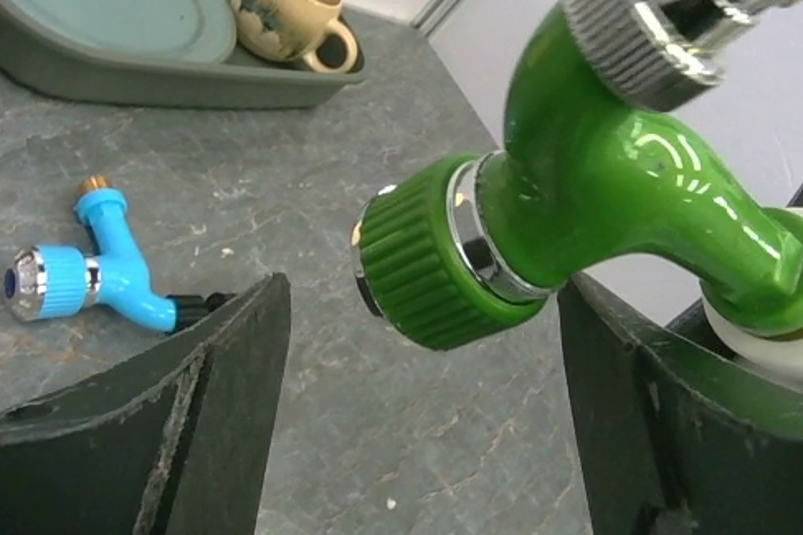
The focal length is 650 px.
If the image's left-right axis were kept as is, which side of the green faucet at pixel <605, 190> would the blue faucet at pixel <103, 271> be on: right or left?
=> Left.
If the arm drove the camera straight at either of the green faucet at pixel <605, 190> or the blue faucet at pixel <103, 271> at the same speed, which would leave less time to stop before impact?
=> The green faucet.
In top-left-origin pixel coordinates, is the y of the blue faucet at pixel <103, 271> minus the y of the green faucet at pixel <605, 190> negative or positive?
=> Positive.
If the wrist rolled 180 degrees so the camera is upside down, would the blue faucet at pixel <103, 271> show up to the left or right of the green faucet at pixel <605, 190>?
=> Right.
